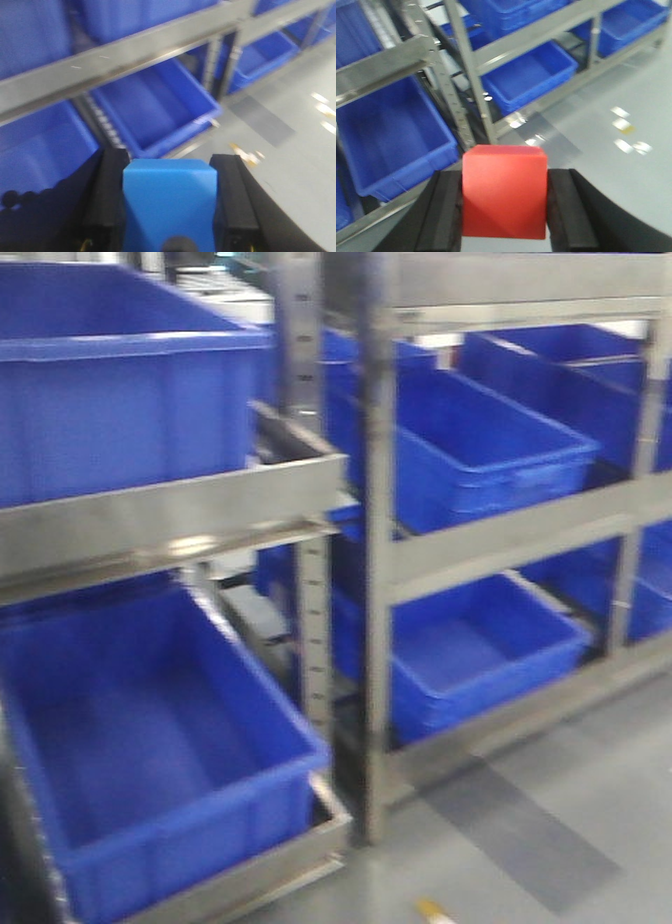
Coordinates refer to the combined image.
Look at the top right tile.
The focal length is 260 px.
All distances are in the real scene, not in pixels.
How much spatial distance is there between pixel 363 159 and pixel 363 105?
0.935ft

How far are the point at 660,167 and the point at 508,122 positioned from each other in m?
0.661

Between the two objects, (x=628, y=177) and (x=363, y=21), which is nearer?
(x=363, y=21)

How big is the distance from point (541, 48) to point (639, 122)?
63.3cm

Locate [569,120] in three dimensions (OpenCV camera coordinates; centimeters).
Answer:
(32.1, 1.5, 129.0)

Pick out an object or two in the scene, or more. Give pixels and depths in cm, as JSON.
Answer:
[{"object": "bright red matte cube", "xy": [504, 194], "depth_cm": 10.4}]

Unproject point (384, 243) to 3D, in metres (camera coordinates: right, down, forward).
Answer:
(-0.033, 0.035, 0.072)

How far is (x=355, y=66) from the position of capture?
64.9 centimetres

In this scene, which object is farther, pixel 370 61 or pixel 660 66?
pixel 660 66

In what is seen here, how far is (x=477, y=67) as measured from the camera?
0.999 meters

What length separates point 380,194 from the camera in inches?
35.70

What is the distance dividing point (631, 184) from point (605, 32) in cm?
75.8

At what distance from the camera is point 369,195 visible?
1.028 meters

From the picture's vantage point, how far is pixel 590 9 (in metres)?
1.145

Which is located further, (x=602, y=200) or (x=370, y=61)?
(x=370, y=61)

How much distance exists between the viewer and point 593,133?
1229 mm

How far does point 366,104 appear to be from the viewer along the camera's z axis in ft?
3.997

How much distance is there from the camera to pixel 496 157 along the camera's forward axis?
0.104 m
